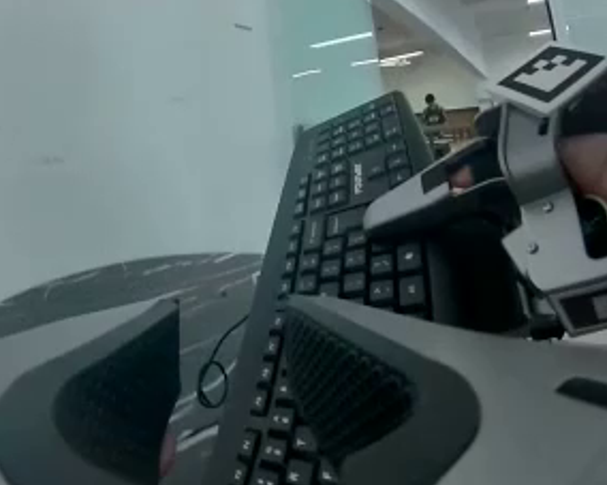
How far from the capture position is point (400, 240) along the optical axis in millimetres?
215

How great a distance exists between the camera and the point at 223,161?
37.99 inches

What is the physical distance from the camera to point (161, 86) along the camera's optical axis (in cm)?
74.6

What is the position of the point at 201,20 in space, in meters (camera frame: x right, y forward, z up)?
(-0.295, 0.795, 0.676)

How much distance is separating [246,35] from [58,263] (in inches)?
36.66

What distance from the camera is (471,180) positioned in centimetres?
18.1

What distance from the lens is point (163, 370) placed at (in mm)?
94

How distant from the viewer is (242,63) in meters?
0.952

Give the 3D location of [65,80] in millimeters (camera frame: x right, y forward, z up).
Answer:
(-542, 541, 349)

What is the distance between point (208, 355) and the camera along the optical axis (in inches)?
17.98

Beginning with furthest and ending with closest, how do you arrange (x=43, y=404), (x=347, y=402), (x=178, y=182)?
(x=178, y=182)
(x=347, y=402)
(x=43, y=404)

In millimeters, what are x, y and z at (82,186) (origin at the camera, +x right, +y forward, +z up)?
(-516, 641, 107)

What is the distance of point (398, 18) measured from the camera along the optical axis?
9.715 ft

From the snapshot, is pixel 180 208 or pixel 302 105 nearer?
pixel 180 208

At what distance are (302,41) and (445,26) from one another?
3.862 meters

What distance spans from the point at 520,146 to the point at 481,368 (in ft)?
0.435

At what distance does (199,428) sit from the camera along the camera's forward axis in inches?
13.20

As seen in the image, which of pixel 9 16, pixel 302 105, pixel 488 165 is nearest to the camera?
pixel 488 165

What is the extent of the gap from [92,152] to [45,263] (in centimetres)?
28.9

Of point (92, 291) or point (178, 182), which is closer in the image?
point (92, 291)

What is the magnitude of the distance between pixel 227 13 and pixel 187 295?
2.929 feet

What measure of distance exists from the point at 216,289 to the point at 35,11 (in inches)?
29.77

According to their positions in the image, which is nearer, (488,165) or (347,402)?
(347,402)
